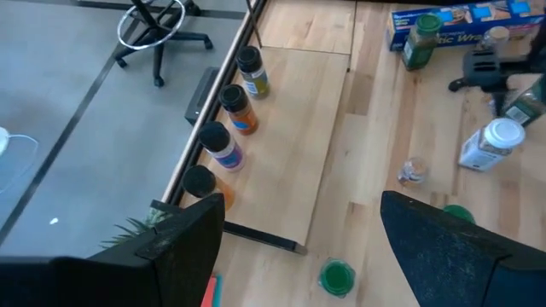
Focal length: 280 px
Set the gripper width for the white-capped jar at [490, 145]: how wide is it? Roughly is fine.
6 centimeters.
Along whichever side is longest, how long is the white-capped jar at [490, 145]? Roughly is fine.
11 centimeters.
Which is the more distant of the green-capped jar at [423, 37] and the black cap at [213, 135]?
The green-capped jar.
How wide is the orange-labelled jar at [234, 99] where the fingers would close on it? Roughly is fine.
4 centimeters.
